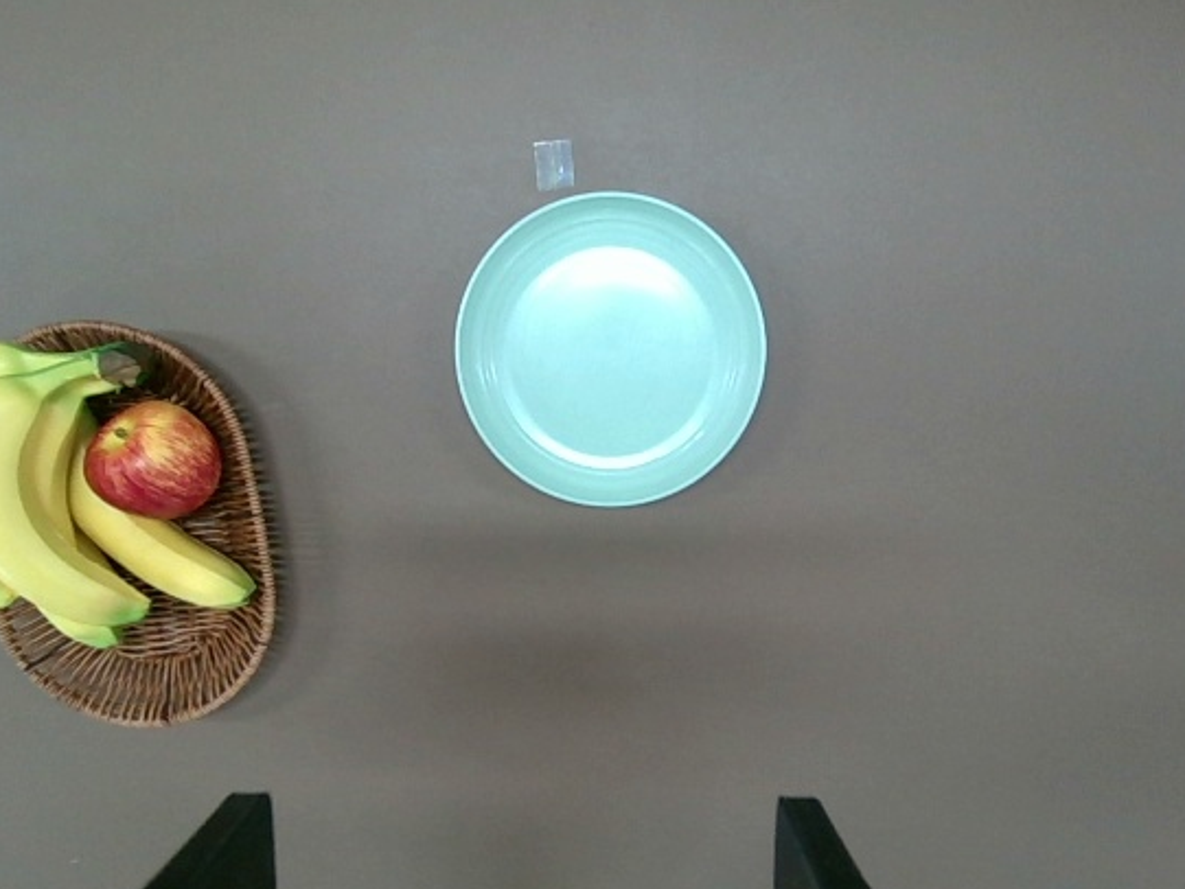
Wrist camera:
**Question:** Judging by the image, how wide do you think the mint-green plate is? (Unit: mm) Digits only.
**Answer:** 196

